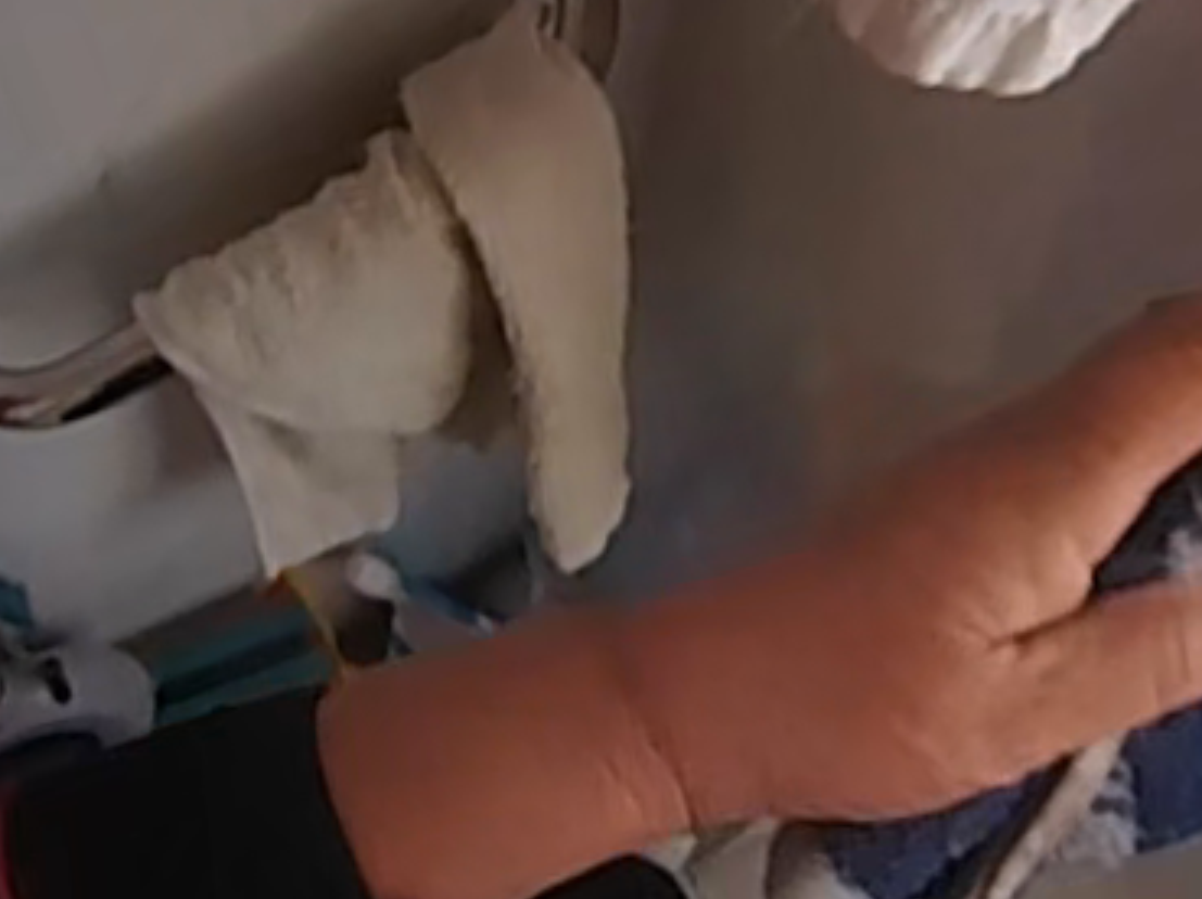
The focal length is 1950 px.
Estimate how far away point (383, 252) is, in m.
0.720
